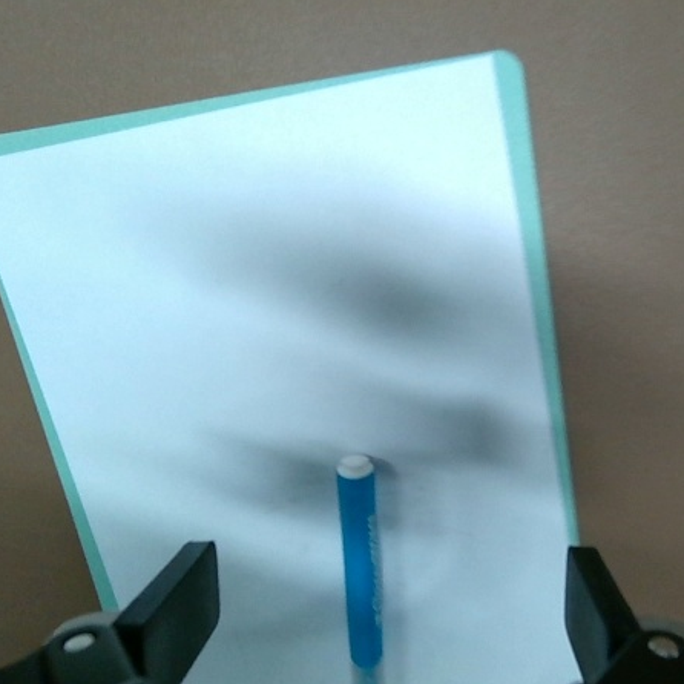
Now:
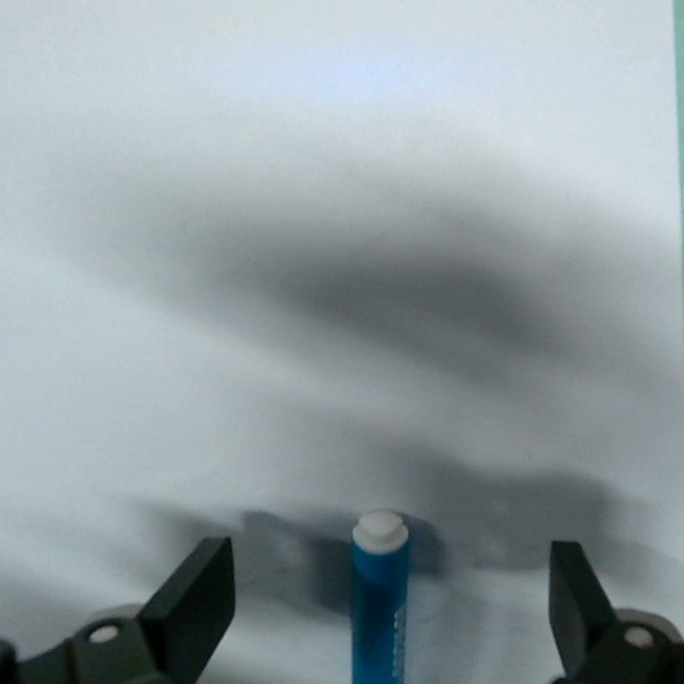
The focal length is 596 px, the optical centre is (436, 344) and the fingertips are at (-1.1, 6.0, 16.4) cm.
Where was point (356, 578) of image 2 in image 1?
[341, 495]
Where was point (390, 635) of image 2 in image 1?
[366, 531]
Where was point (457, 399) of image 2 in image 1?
[402, 357]
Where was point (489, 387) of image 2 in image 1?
[421, 347]
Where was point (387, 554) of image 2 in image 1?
[360, 478]
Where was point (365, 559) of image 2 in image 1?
[346, 482]
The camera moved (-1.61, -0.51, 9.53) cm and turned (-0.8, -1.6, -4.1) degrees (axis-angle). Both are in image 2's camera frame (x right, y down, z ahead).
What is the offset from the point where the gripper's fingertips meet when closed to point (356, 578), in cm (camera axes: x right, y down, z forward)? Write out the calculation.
In image 1: (341, 495)
Lens distortion: small
Corrected for the turn = (341, 495) rotated by (0.8, 1.6, 4.1) degrees = (348, 479)
Parallax in y = 479 - 578 = -99 px
Pixels from centre = 479 - 344 = 135 px
Depth = (focal length * move down - pixels from centre * move ahead) / parallax = (596 * (-0.51) - 135 * 9.53) / (-99) = (-303.96 - 1286.55) / (-99) = -1590.51 / (-99) = 16.1 cm
Right of the camera = (x - centre x) * depth / focal length = (356 - 436) * 16.1 / 596 = -2.2 cm
Down from the camera = (y - centre y) * depth / focal length = (578 - 344) * 16.1 / 596 = 6.3 cm
From the fingertips = (right, down, depth) - fingertips = (-2.2, 6.3, 16.1) - (-1.1, 6.0, 16.4) = (-1.1, 0.3, -0.3) cm
Between the fingers? yes
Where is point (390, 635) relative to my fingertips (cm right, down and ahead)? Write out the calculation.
In image 1: (366, 531)
Lens distortion: small
Corrected for the turn = (366, 531) rotated by (0.8, 1.6, 4.1) degrees = (370, 516)
Parallax in y = 516 - 635 = -119 px
Pixels from centre = 516 - 344 = 172 px
Depth = (focal length * move down - pixels from centre * move ahead) / parallax = (596 * (-0.51) - 172 * 9.53) / (-119) = (-303.96 - 1639.16) / (-119) = -1943.12 / (-119) = 16.3 cm
Right of the camera = (x - centre x) * depth / focal length = (390 - 436) * 16.3 / 596 = -1.3 cm
Down from the camera = (y - centre y) * depth / focal length = (635 - 344) * 16.3 / 596 = 8.0 cm
From the fingertips = (right, down, depth) - fingertips = (-1.3, 8.0, 16.3) - (-1.1, 6.0, 16.4) = (-0.2, 2.0, -0.1) cm
Between the fingers? no
